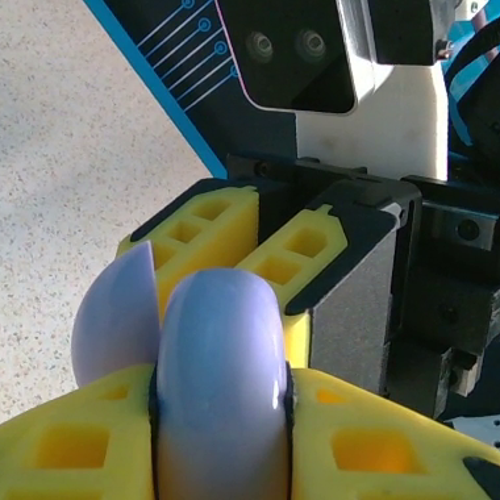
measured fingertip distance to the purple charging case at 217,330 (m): 0.025
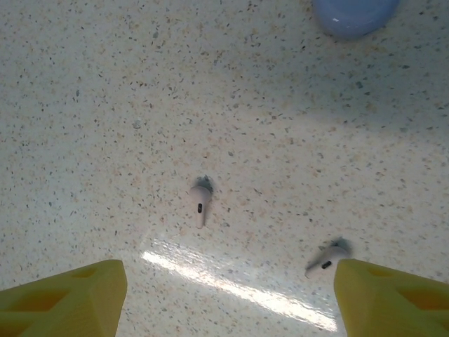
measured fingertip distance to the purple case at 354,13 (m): 0.161
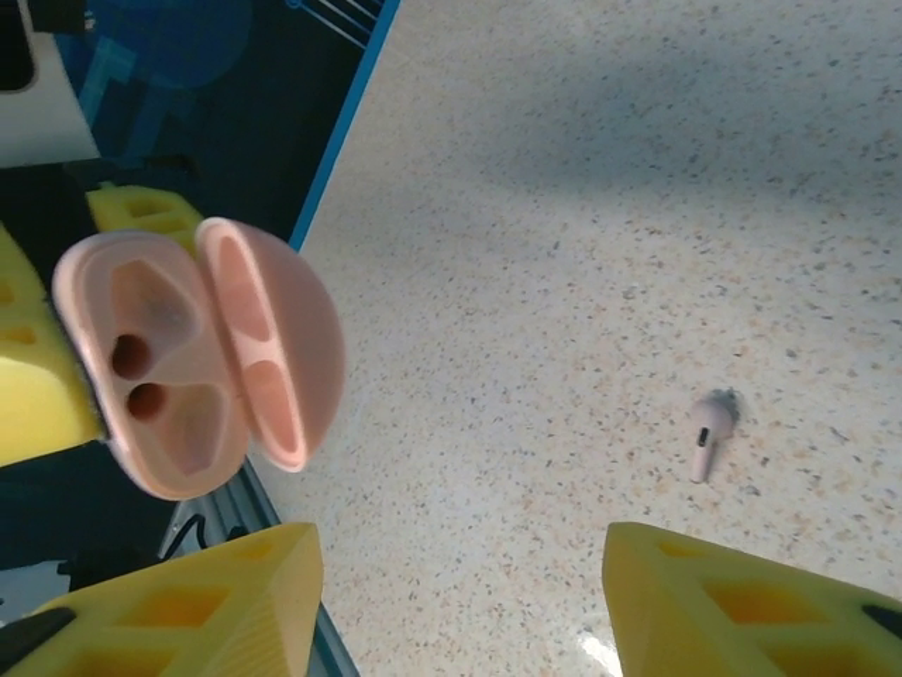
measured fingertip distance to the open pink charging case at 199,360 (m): 0.055
